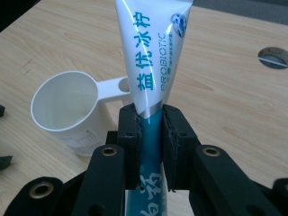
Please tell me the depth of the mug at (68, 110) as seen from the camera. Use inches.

Roughly 9.9 inches

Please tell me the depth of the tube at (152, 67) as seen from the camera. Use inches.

Roughly 3.5 inches

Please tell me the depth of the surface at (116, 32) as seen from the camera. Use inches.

Roughly 15.8 inches

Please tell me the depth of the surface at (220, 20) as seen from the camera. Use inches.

Roughly 15.3 inches

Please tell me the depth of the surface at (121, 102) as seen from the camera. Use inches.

Roughly 12.2 inches

